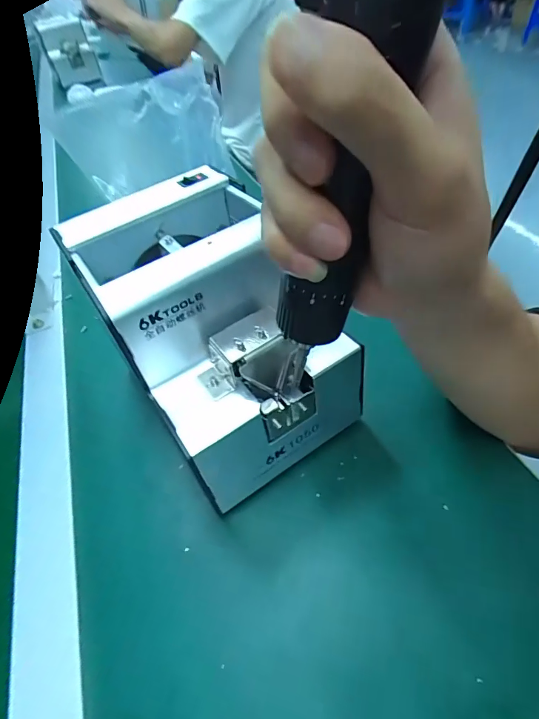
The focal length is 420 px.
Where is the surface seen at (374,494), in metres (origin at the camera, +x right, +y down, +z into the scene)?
(0.072, 0.092, 0.286)

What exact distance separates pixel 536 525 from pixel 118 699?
0.260 metres

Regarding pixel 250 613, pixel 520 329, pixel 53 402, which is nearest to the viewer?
pixel 520 329

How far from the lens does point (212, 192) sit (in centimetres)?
29.3

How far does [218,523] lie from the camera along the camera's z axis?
0.905 feet

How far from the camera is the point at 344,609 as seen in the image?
245mm

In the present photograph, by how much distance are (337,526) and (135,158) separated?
1.287 feet

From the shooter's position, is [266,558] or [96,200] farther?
[96,200]

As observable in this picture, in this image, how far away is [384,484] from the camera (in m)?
0.288

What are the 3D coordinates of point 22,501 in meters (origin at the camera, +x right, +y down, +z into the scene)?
(-0.186, 0.107, 0.315)

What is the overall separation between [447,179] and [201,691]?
259 mm

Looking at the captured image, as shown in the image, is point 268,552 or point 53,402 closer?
point 268,552

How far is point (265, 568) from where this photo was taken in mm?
258

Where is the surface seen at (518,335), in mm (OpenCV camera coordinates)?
(130, -13, 218)

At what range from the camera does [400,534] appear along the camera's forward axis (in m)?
0.272

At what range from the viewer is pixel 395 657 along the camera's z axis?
9.09 inches

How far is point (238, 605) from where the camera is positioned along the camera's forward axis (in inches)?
9.69

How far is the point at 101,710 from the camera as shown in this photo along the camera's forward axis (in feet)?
0.703

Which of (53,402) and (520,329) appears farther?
(53,402)

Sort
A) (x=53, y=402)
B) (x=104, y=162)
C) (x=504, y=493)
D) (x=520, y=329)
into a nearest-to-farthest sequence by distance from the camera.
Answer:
1. (x=520, y=329)
2. (x=504, y=493)
3. (x=53, y=402)
4. (x=104, y=162)

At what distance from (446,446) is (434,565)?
78 millimetres

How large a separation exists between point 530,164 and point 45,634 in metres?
0.352

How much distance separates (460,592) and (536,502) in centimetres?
7.6
